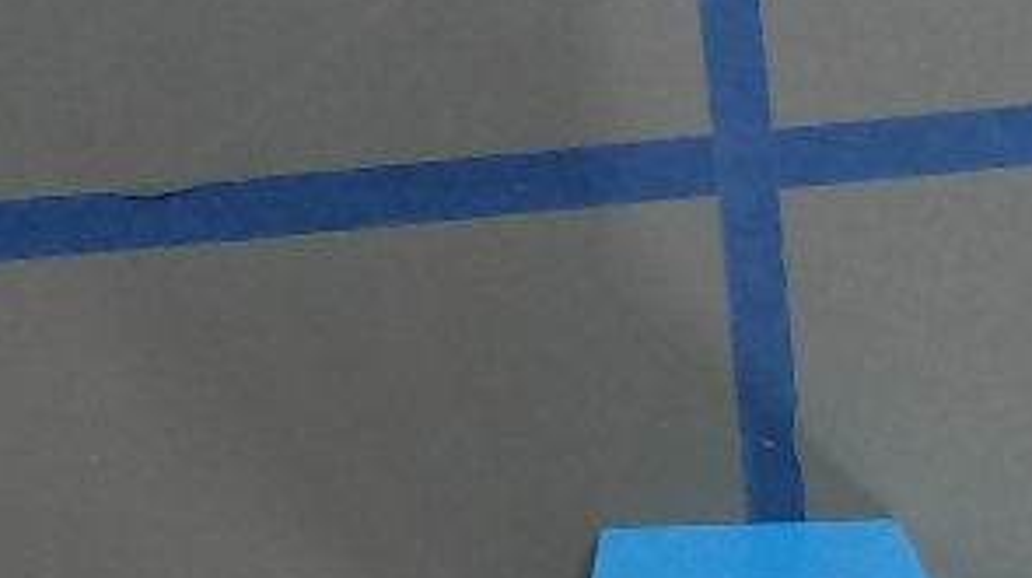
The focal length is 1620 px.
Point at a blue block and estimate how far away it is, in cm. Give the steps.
Pixel: (841, 562)
Endpoints: (596, 562), (918, 562)
Size in the image = 918 - 596 = 322 px
Actual size: about 5.0 cm
Depth = focal length * actual size / size in the image = 1620 * 5.0 / 322 = 25.2 cm
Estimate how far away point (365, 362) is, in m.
0.269
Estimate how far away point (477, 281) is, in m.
0.268
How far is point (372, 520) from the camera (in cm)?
27.1
